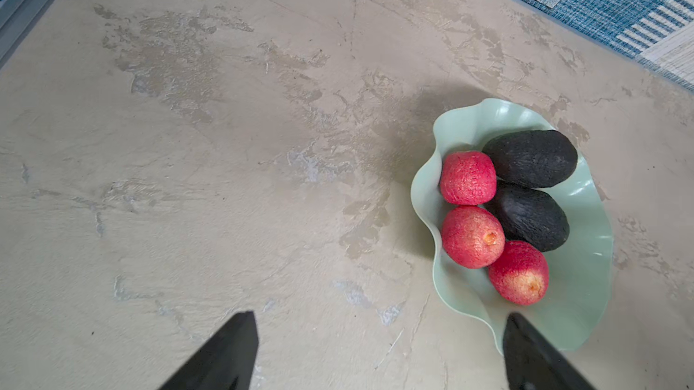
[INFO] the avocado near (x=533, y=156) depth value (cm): 31.9
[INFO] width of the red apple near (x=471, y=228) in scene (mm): 55
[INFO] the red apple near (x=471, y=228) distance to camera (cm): 29.3
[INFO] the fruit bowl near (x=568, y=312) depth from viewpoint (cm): 31.0
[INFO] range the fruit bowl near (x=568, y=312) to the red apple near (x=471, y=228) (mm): 131
